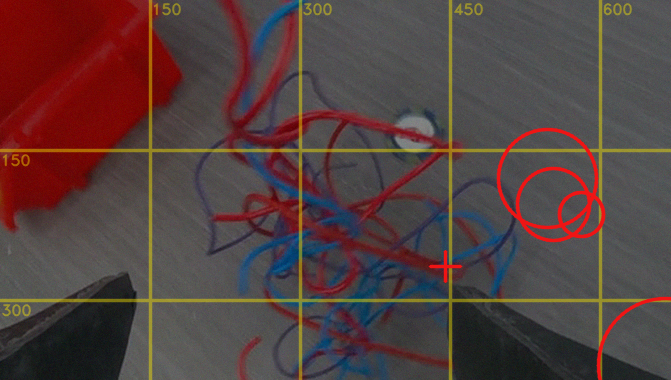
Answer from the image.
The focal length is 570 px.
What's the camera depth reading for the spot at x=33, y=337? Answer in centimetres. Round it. 9 centimeters
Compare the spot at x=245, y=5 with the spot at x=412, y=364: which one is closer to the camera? the spot at x=412, y=364
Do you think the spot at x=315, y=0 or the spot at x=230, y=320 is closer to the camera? the spot at x=230, y=320
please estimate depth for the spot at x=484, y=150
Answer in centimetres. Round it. 38 centimeters
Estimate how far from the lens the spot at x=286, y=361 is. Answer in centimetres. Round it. 34 centimeters
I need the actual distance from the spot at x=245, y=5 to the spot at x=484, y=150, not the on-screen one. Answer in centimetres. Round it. 23 centimeters
